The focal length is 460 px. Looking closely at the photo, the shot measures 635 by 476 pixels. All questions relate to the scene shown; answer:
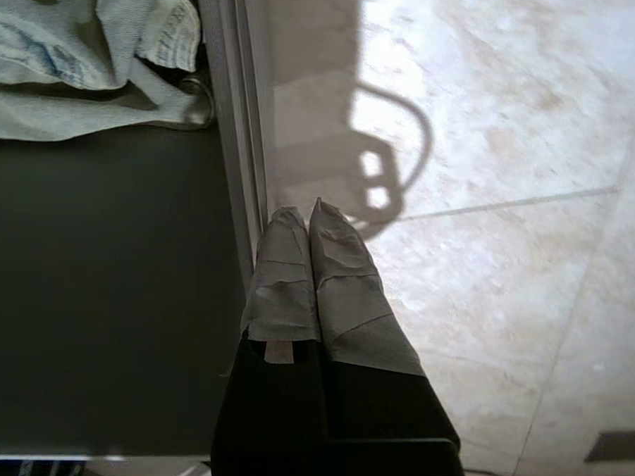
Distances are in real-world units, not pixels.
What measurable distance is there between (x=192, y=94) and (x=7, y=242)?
15.6 cm

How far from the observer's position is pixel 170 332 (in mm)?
204

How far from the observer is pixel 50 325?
20.7cm

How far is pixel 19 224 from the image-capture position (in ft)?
0.83

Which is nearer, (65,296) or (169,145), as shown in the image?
(65,296)

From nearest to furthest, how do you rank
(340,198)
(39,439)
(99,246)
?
(39,439), (99,246), (340,198)

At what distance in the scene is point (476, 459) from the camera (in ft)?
2.78

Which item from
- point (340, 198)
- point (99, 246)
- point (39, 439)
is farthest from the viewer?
point (340, 198)

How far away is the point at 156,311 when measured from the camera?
0.21m

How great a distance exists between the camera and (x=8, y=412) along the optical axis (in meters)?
0.18

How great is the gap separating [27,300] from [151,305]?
6.7 cm

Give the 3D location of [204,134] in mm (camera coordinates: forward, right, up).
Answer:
(327, -85, 77)

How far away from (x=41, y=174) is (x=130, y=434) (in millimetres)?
207

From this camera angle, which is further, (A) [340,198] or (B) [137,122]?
(A) [340,198]

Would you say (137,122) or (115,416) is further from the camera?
(137,122)

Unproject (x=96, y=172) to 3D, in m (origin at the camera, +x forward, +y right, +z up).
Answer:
(0.295, -0.152, 0.045)

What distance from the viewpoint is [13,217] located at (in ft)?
0.84

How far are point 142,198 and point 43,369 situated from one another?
115 mm

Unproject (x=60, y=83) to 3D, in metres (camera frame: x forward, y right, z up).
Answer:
(0.288, -0.175, 0.106)

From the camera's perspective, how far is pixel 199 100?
31.7 centimetres

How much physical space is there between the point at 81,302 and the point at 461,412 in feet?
2.22

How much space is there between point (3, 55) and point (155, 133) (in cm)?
10.8

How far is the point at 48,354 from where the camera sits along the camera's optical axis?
0.646 feet
